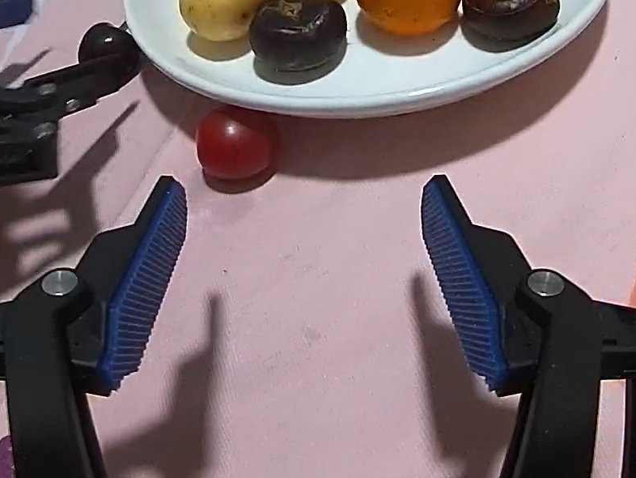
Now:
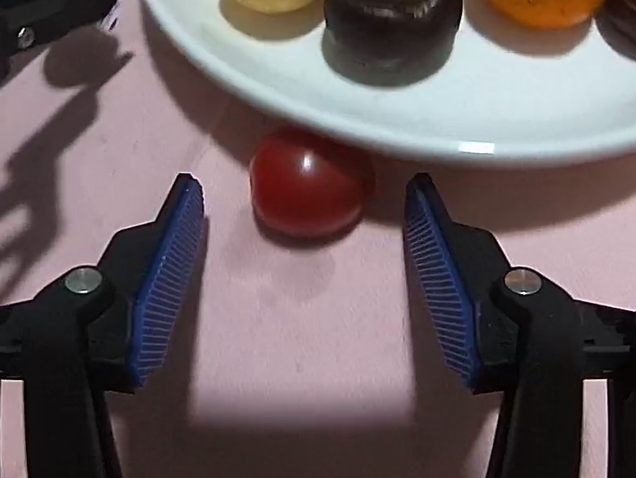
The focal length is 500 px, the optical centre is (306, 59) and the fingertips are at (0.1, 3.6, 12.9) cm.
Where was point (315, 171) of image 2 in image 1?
[233, 130]
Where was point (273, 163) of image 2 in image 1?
[209, 130]
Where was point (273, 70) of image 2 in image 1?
[218, 75]
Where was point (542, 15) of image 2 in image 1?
[401, 24]
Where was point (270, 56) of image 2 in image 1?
[217, 67]
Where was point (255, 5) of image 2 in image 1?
[206, 36]
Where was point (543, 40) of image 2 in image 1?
[414, 43]
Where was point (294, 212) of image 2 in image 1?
[225, 162]
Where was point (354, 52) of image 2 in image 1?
[267, 59]
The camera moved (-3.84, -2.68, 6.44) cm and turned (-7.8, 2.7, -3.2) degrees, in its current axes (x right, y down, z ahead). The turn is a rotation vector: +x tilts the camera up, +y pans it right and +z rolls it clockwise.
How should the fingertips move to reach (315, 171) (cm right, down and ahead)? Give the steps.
In image 1: (233, 130)
Lens distortion: small
Without the rotation = (233, 130) rotated by (7.8, -2.7, 3.2) degrees = (208, 57)
Disparity in y = 57 - 171 = -114 px
Pixels from centre = 57 - 59 = -2 px
Depth = (focal length · move down - pixels from centre · move ahead) / disparity = (500 · (-2.68) - (-2) · 6.44) / (-114) = (-1340 - (-12.88)) / (-114) = -1327.12 / (-114) = 11.6 cm
Right of the camera = (x - centre x) · depth / focal length = (315 - 306) · 11.6 / 500 = 0.2 cm
Down from the camera = (y - centre y) · depth / focal length = (171 - 59) · 11.6 / 500 = 2.6 cm
From the fingertips = (right, down, depth) - fingertips = (0.2, 2.6, 11.6) - (0.1, 3.6, 12.9) = (0.1, -1.0, -1.3) cm
Between the fingers? maybe
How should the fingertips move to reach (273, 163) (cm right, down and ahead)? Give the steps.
In image 1: (209, 130)
Lens distortion: small
Without the rotation = (209, 130) rotated by (7.8, -2.7, 3.2) degrees = (183, 56)
Disparity in y = 56 - 163 = -107 px
Pixels from centre = 56 - 59 = -3 px
Depth = (focal length · move down - pixels from centre · move ahead) / disparity = (500 · (-2.68) - (-3) · 6.44) / (-107) = (-1340 - (-19.32)) / (-107) = -1320.68 / (-107) = 12.3 cm
Right of the camera = (x - centre x) · depth / focal length = (273 - 306) · 12.3 / 500 = -0.8 cm
Down from the camera = (y - centre y) · depth / focal length = (163 - 59) · 12.3 / 500 = 2.6 cm
From the fingertips = (right, down, depth) - fingertips = (-0.8, 2.6, 12.3) - (0.1, 3.6, 12.9) = (-0.9, -1.0, -0.6) cm
Between the fingers? maybe
